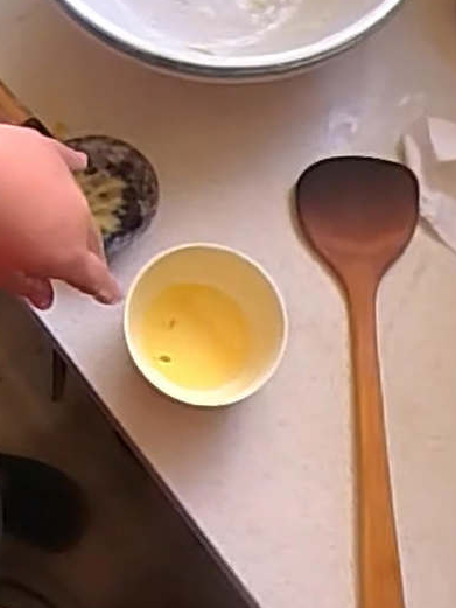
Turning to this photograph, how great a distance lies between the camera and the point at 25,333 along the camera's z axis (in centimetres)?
143.6

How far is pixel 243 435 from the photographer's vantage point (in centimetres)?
71.2

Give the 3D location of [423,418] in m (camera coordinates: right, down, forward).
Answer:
(0.142, 0.082, 0.733)

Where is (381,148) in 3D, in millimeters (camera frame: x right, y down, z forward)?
(124, -128, 772)

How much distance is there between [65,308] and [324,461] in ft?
0.720

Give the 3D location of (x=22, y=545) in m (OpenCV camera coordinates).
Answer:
(-0.299, 0.346, 1.373)

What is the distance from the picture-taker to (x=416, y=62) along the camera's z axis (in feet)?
2.699

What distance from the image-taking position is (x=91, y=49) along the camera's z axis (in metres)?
0.780

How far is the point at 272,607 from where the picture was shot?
2.219 ft

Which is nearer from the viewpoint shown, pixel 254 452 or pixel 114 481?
pixel 254 452

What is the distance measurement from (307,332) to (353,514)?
13.2cm

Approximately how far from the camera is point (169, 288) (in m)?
0.697

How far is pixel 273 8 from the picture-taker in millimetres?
788

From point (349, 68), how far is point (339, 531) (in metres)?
0.375

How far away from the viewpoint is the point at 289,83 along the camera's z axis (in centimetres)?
79.2

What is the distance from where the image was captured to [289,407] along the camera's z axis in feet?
2.360

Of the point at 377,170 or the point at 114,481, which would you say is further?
the point at 114,481

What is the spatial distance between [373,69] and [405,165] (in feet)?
0.323

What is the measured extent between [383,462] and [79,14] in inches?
15.36

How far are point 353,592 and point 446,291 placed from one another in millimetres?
237
